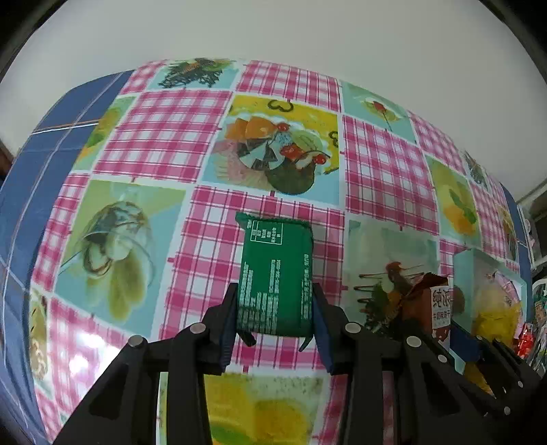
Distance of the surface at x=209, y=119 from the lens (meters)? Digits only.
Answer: 0.176
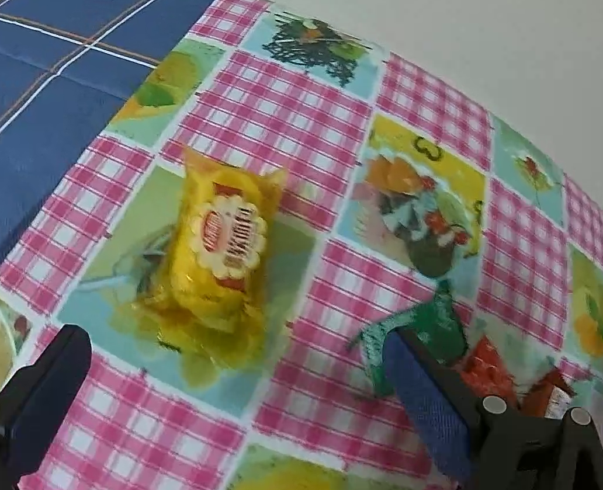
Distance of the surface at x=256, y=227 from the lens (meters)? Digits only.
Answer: 0.171
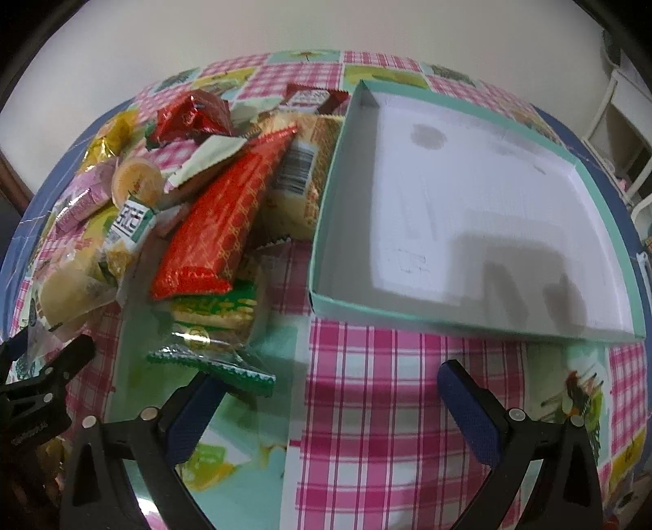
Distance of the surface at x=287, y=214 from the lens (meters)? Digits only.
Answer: 0.121
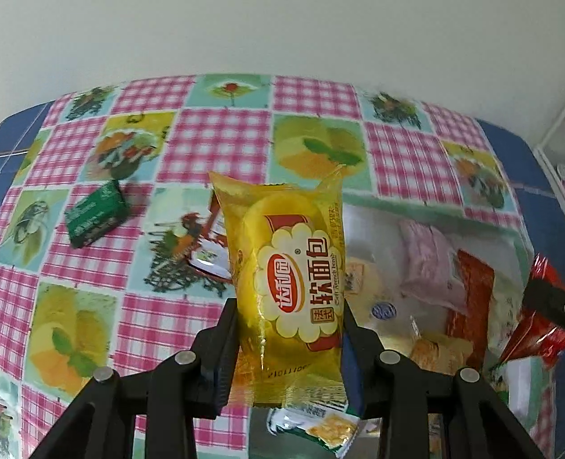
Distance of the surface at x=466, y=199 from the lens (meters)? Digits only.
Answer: 0.296
